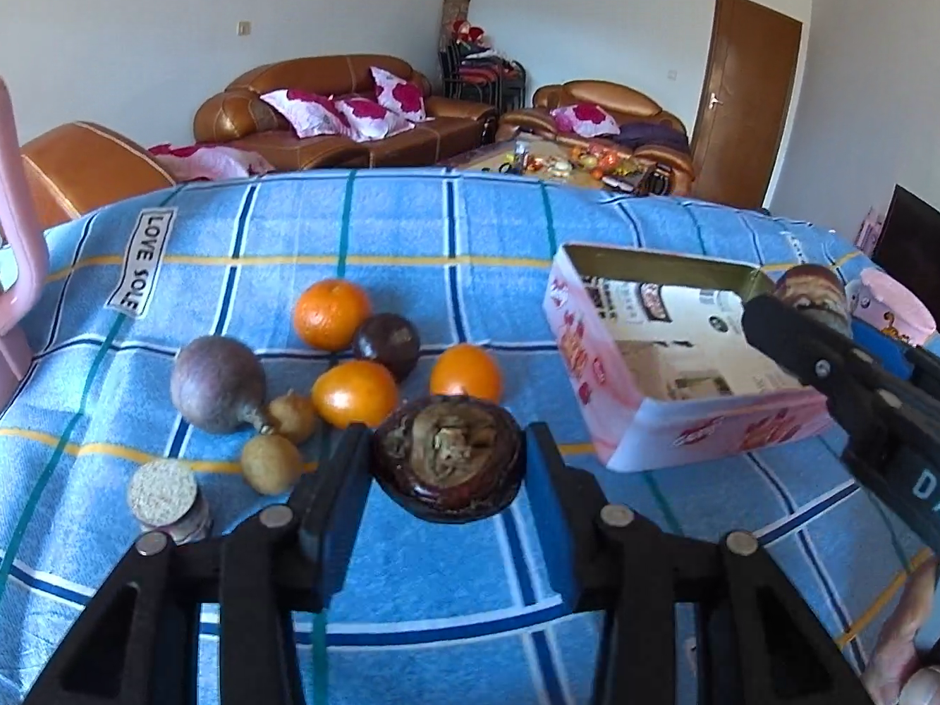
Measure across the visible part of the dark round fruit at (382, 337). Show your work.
True size ≈ 3.6 cm
Opposite edges: (360, 325), (417, 358)
Apparent size = √((417 - 360)² + (358 - 325)²) = 66 px
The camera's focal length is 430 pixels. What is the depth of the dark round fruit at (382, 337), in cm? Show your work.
Distance = focal length · true size / apparent size = 430 · 3.6 / 66 = 23.5 cm
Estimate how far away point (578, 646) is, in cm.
11.9
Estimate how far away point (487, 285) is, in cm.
30.7
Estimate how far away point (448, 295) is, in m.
0.297
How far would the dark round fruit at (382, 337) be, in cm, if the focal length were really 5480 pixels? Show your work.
Distance = focal length · true size / apparent size = 5480 · 3.6 / 66 = 298.9 cm
